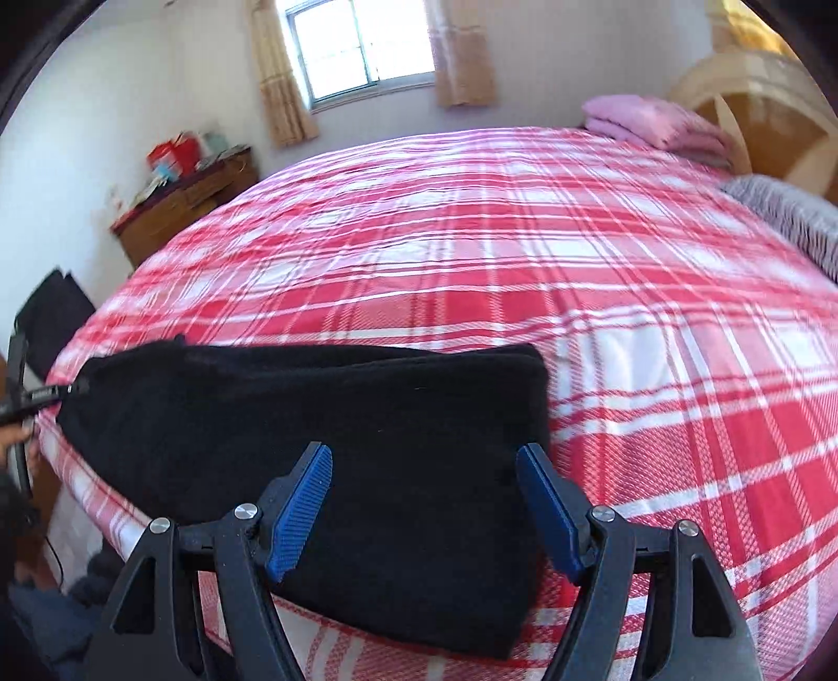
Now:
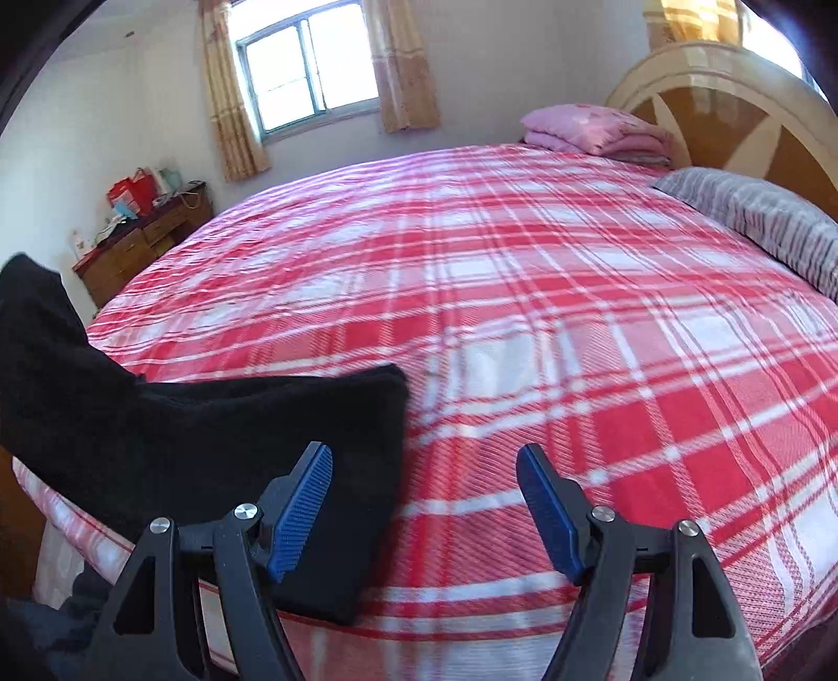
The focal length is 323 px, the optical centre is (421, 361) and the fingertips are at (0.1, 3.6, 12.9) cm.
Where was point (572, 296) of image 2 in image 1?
[682, 292]
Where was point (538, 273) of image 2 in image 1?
[640, 263]
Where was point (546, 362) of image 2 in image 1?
[676, 359]
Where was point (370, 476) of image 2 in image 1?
[501, 473]
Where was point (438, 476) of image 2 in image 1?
[587, 477]
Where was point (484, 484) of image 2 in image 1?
[636, 488]
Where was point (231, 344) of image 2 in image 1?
[298, 306]
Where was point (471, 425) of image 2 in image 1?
[614, 421]
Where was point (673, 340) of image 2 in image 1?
[774, 351]
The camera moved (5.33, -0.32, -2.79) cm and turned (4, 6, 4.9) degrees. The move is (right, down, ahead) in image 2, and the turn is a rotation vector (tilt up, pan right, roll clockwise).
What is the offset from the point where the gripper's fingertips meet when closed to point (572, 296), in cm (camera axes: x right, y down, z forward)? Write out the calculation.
Match in image 1: (682, 292)
Lens distortion: too large to triangulate
Depth by eye: about 22.9 cm
Right of the camera: about 11.8 cm
Down from the camera: about -5.0 cm
Offset = (right, down, depth) - fingertips = (11.8, -5.0, 22.9) - (0.1, 3.6, 12.9) = (11.7, -8.6, 10.0) cm
Between the fingers? no
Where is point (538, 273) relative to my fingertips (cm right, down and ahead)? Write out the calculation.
Match in image 1: (640, 263)
Lens distortion: too large to triangulate
Depth by eye: about 28.2 cm
Right of the camera: about 11.0 cm
Down from the camera: about -8.2 cm
Offset = (right, down, depth) - fingertips = (11.0, -8.2, 28.2) - (0.1, 3.6, 12.9) = (10.9, -11.8, 15.3) cm
Between the fingers? no
